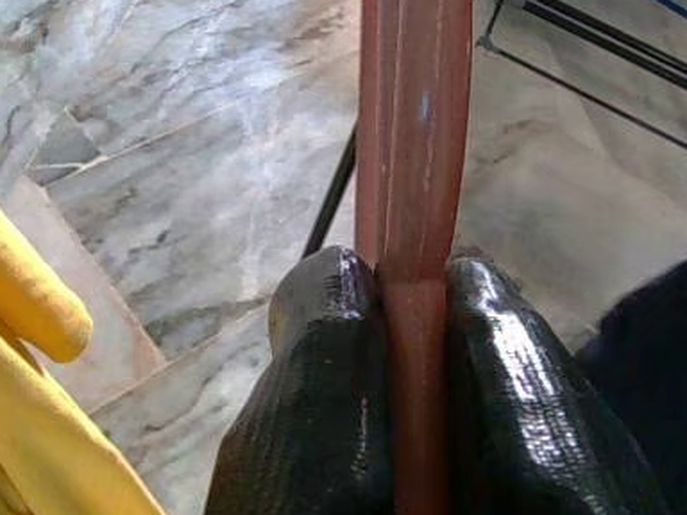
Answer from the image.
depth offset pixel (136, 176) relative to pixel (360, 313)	88.1 cm.
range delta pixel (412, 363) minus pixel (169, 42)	-101.6 cm.
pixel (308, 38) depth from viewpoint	115.0 cm.
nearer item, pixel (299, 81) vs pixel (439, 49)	Pixel (439, 49).
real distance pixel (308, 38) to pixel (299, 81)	9.7 cm.
